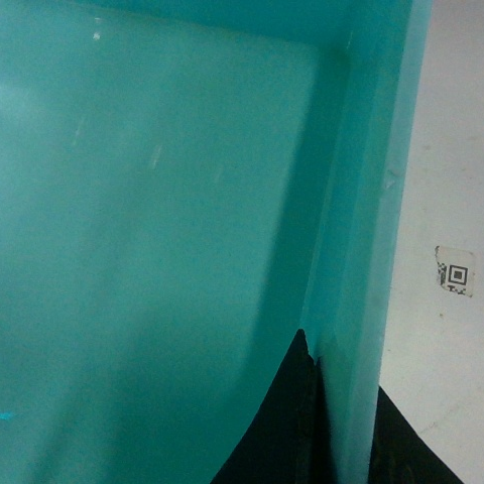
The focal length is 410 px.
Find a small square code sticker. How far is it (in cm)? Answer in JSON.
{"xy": [457, 262], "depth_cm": 17.5}
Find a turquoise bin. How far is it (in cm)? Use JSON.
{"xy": [176, 170], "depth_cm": 17.8}
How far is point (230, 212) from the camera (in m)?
0.17
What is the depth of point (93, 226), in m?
0.17
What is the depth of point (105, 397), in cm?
15.6
